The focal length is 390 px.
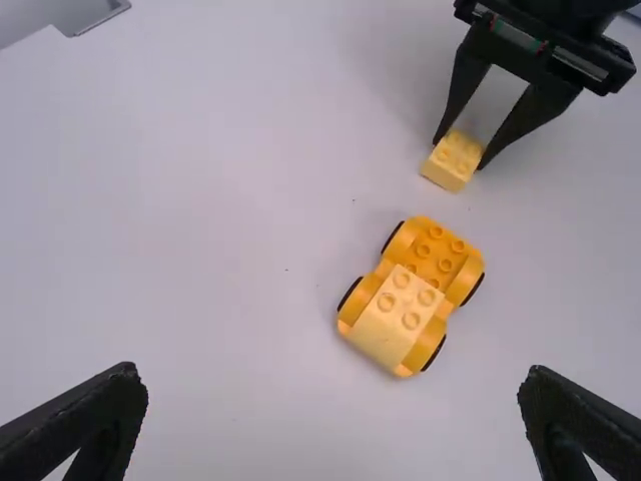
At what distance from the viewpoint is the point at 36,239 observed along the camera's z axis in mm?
262

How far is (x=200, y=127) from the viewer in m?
0.306

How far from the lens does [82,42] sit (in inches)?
13.41

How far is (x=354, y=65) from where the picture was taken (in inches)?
13.42

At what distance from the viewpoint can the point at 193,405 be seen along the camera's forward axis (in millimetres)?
224

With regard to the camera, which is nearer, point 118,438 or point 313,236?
point 118,438

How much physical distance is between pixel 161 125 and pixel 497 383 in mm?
302

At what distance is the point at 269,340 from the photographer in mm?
241

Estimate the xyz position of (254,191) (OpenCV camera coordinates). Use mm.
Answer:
(-54, -38, 284)

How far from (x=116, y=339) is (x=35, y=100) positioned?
217 mm

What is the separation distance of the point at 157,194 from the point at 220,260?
0.233 ft

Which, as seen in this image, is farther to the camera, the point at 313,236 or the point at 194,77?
the point at 194,77

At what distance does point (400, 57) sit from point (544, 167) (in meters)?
0.156

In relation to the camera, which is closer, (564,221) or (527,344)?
(527,344)

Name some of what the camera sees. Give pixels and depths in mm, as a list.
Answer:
- pale yellow block [393,313]: 211 mm

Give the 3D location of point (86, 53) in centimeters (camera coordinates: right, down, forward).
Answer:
(-21.0, -16.5, 33.5)

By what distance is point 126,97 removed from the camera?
0.316m

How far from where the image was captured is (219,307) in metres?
0.249
